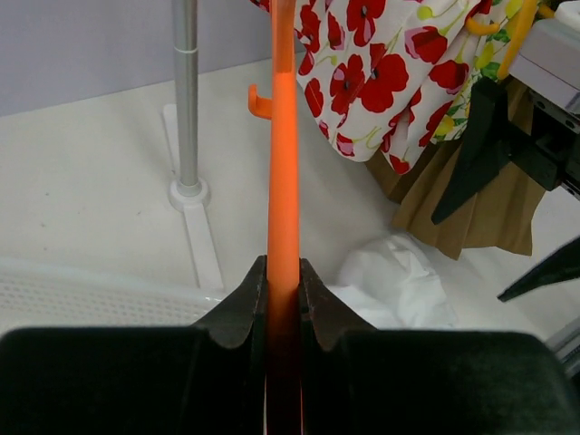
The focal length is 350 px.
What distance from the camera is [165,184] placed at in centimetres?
55.0

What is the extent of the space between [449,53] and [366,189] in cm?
32.5

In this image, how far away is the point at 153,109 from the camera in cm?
63.0

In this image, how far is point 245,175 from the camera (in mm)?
581

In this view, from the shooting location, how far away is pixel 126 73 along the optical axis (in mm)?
622

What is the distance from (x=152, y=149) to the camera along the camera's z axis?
582mm

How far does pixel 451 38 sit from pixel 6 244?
569 millimetres

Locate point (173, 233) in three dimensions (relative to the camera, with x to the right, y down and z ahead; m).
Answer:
(-0.170, 0.018, 0.509)

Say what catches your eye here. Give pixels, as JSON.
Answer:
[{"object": "hanger", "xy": [283, 154]}]

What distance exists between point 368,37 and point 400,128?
0.089 metres

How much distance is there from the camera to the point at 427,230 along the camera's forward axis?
1.627 ft

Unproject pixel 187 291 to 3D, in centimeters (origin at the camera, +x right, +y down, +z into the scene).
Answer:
(-10.7, 7.3, 36.3)

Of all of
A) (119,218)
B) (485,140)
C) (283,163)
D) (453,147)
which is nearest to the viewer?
(283,163)

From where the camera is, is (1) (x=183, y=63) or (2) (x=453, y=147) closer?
(1) (x=183, y=63)

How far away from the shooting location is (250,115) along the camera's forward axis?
2.149 feet

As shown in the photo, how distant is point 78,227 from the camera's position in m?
0.494

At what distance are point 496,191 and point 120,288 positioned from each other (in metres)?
0.433

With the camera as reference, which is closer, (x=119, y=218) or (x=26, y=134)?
(x=119, y=218)
